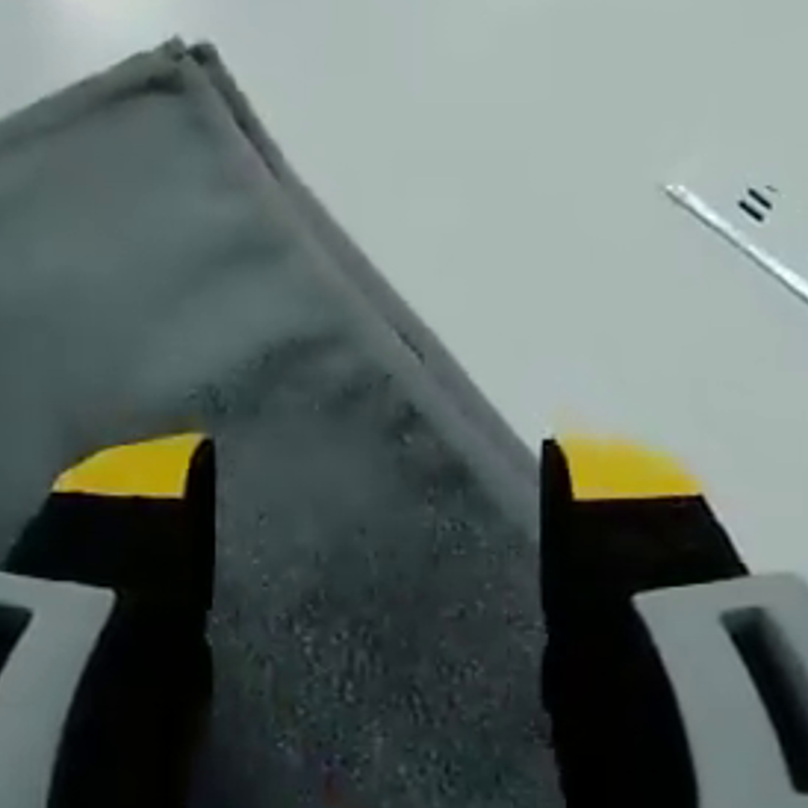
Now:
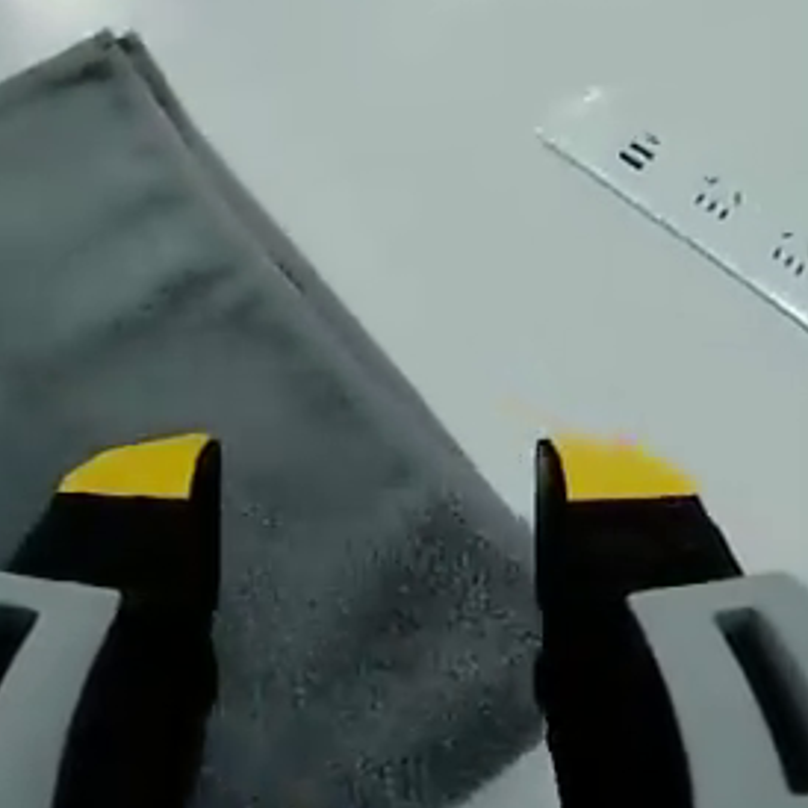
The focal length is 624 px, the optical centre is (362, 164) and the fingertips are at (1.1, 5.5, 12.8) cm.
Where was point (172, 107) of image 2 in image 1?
[252, 128]
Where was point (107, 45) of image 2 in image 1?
[178, 56]
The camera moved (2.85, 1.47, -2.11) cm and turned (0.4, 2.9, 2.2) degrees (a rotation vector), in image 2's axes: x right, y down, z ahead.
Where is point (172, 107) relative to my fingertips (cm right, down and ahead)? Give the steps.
Match in image 1: (252, 128)
Lens distortion: too large to triangulate
Depth by eye ≈ 29.7 cm
Right of the camera ≈ -9.4 cm
Down from the camera ≈ -2.8 cm
Offset = (right, down, depth) - fingertips = (-9.4, -2.8, 29.7) - (1.1, 5.5, 12.8) = (-10.5, -8.3, 16.9) cm
Between the fingers? no
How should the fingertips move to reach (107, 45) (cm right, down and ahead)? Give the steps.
Match in image 1: (178, 56)
Lens distortion: too large to triangulate
Depth by eye ≈ 31.5 cm
Right of the camera ≈ -13.9 cm
Down from the camera ≈ -6.4 cm
Offset = (right, down, depth) - fingertips = (-13.9, -6.4, 31.5) - (1.1, 5.5, 12.8) = (-15.0, -11.9, 18.7) cm
Between the fingers? no
